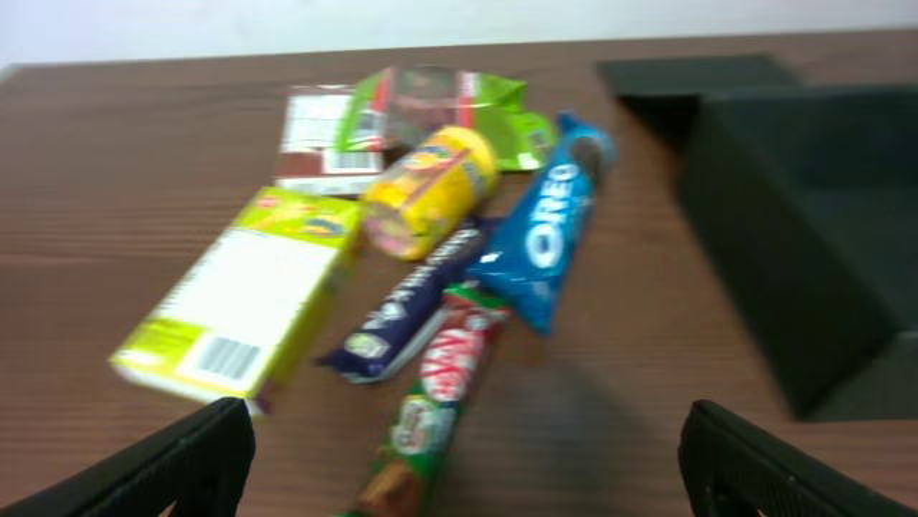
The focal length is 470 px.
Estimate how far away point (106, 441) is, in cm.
23.1
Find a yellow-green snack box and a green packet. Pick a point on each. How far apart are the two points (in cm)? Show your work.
Yellow-green snack box: at (215, 346), depth: about 23.7 cm
Green packet: at (412, 99), depth: about 39.6 cm
Difference in the image plane: about 19.9 cm
Depth difference = 39.6 - 23.7 = 15.9 cm
Straight-line distance = sqrt(difference in the image plane^2 + depth difference^2) = sqrt(19.9^2 + 15.9^2) = 25.5 cm
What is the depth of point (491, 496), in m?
0.208
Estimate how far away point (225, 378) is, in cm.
22.6
